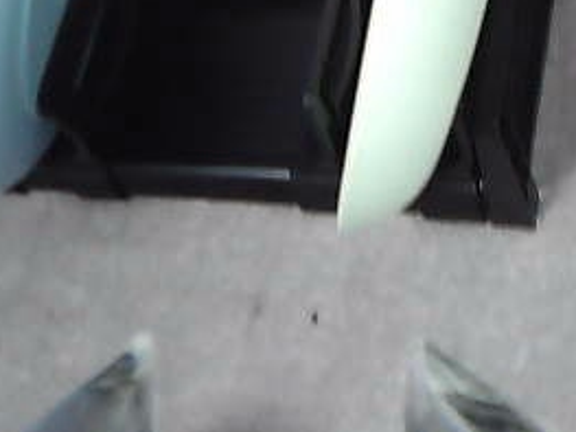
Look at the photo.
In this image, the depth of the point at (123, 273) is roughly 42 cm.
Out of the point at (566, 248) and the point at (97, 417), the one further from the camera is the point at (566, 248).
The estimated depth of the point at (487, 286) from the camera is 36 cm.
The 3D distance between the point at (487, 286) and the point at (496, 340) comes to 2 cm.
distance from the point at (123, 273) to the point at (465, 216) is roughly 15 cm
The distance separating the point at (566, 248) and the point at (97, 417) is roughly 28 cm.
